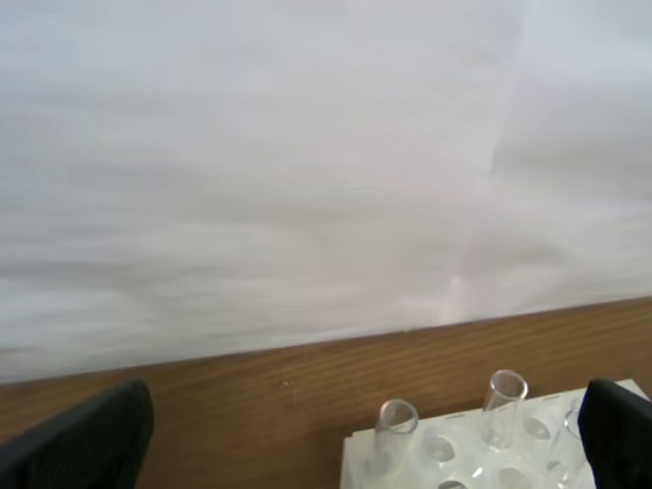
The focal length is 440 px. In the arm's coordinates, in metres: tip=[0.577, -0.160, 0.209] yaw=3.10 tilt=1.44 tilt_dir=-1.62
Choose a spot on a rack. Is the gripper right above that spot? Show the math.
Rack: at (461, 455)
Spot straight below the gripper: below the picture
Gap right in the picture: about 0.052 m
Gap up in the picture: about 0.060 m
Picture right, in the arm's axes = (cos(yaw), sin(yaw)) = (cos(3.10), sin(3.10)) = (-0.999, 0.042)
Picture up, in the arm's axes = (-sin(yaw), cos(yaw)) = (-0.042, -0.999)
Move = gap right * picture right + gap up * picture up = 0.052 * (-0.999, 0.042) + 0.060 * (-0.042, -0.999) = (-0.054, -0.058) m
New position = tip + move = (0.577, -0.160) + (-0.054, -0.058) = (0.523, -0.218) m
Length of the move = sqrt((-0.054)^2 + (-0.058)^2) = 0.079 m
Lined up (within 0.02 m)? 0.079 >= 0.02, so no
